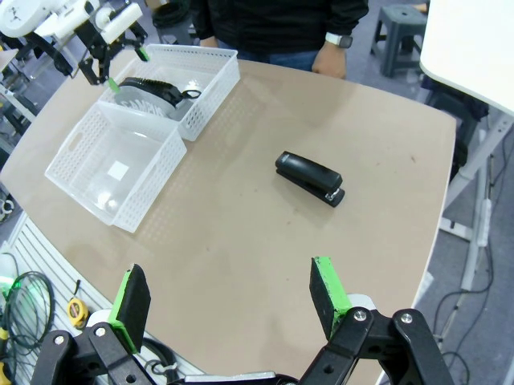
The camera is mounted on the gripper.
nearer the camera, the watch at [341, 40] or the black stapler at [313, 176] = the black stapler
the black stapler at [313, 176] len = 4.6 inches
